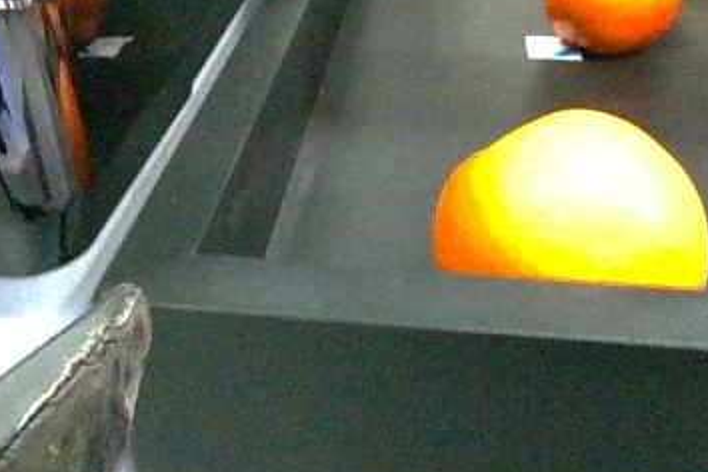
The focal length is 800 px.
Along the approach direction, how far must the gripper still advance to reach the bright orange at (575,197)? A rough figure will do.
I'd say 0.12 m.
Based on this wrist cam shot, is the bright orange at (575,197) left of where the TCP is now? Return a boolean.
False
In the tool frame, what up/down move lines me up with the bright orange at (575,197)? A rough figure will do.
Move the gripper 0.06 m down.
